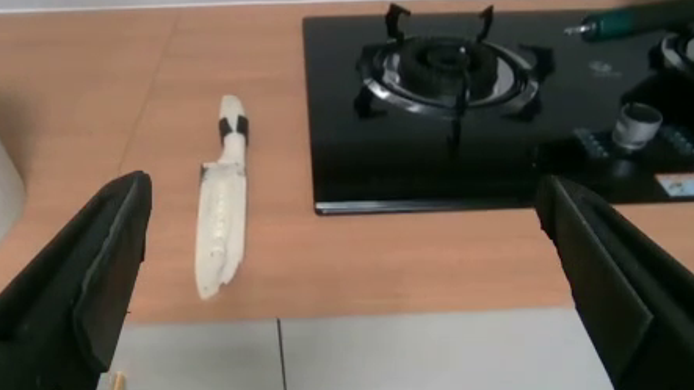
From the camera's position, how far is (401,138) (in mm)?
550

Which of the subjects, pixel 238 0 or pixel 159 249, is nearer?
pixel 159 249

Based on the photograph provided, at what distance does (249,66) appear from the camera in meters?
0.64

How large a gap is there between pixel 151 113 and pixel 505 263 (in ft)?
1.32

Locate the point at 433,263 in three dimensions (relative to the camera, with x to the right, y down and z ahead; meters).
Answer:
(0.072, 0.058, 0.442)

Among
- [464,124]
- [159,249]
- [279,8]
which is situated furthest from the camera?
[279,8]

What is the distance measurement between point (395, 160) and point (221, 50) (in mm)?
302

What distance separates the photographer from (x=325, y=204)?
1.558 ft

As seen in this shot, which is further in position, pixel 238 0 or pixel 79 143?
pixel 238 0

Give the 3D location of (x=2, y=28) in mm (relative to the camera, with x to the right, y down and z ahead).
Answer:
(-485, -234, 688)

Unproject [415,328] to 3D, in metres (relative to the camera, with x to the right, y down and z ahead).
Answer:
(0.062, 0.121, 0.472)

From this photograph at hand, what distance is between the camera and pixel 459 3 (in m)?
0.85

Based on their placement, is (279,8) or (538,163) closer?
(538,163)

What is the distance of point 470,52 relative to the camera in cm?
66.4

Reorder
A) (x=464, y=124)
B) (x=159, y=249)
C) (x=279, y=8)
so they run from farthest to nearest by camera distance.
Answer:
(x=279, y=8), (x=464, y=124), (x=159, y=249)

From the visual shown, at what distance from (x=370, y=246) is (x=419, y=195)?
0.08 meters

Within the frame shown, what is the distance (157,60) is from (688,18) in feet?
2.08

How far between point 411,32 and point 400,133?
9.26 inches

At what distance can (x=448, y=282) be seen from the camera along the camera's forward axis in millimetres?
431

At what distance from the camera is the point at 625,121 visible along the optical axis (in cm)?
54.4

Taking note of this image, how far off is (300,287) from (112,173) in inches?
8.97

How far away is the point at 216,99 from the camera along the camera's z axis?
0.59 metres

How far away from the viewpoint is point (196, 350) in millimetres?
460
